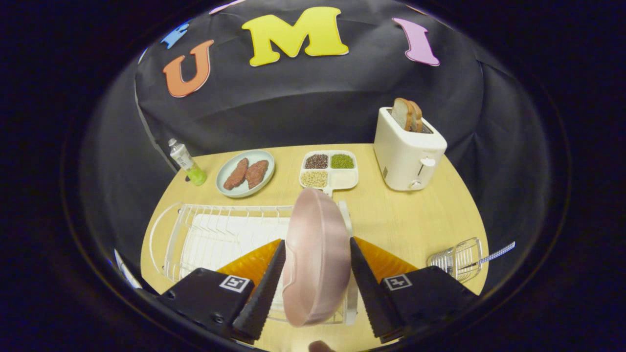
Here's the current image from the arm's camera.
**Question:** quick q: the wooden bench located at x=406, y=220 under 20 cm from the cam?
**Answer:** no

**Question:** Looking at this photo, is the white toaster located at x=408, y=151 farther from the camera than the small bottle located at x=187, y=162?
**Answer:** no

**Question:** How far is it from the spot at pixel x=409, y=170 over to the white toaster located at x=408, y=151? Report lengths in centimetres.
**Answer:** 5.9 cm

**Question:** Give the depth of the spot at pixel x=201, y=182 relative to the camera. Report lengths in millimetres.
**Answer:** 478 mm

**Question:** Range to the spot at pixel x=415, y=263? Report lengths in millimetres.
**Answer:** 242 mm

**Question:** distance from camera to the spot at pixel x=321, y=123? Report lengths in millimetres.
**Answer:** 593 mm

